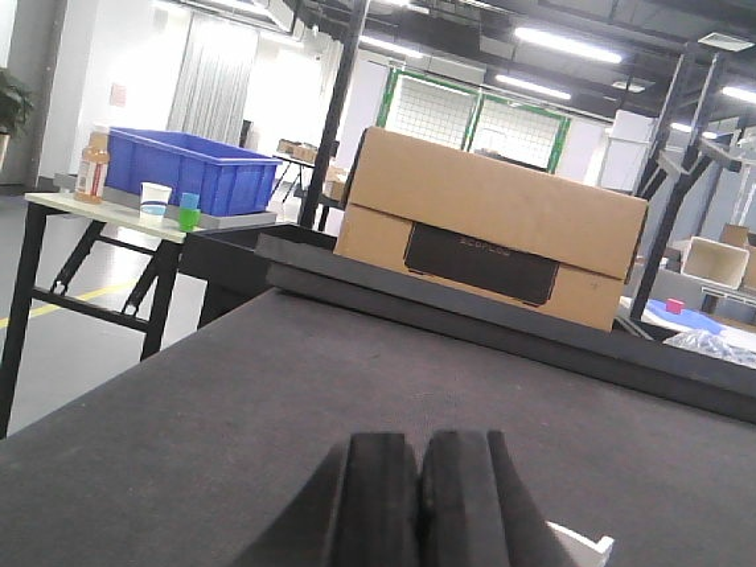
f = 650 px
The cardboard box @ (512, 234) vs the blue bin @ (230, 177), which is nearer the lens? cardboard box
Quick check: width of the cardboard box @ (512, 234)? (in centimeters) 20.5
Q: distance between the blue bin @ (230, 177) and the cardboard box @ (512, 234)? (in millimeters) 903
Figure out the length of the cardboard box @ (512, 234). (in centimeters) 45.7
